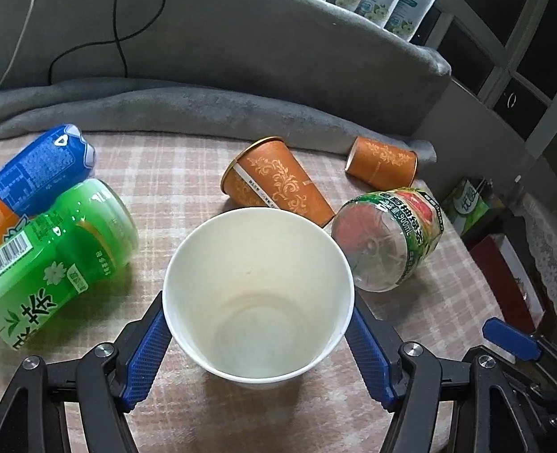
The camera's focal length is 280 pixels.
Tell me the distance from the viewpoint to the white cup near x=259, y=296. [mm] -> Maybe 149 millimeters.
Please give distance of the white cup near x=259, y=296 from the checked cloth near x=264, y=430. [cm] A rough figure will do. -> 9 centimeters
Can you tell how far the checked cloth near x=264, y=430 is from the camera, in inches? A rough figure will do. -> About 5 inches from the camera.
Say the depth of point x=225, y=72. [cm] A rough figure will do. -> Roughly 29 centimeters.
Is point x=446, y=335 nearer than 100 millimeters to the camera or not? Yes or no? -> no
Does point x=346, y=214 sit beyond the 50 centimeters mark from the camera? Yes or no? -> no
